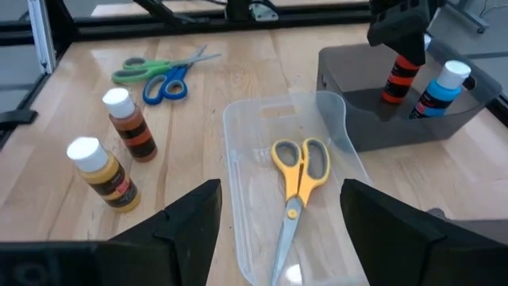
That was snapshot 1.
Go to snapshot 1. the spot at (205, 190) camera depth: 9.1 cm.
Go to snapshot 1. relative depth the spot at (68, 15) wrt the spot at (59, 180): 19.1 cm.
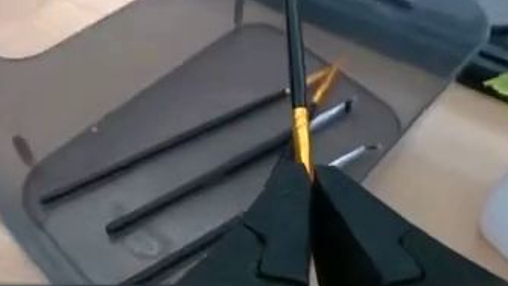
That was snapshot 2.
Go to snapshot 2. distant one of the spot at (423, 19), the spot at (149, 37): The spot at (149, 37).
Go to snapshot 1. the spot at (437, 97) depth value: 30.8 cm.
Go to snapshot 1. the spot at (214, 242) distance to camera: 9.3 cm.
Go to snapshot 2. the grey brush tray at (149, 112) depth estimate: 26.9 cm.
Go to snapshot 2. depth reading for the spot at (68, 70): 28.2 cm.
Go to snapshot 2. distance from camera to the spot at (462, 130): 27.7 cm.
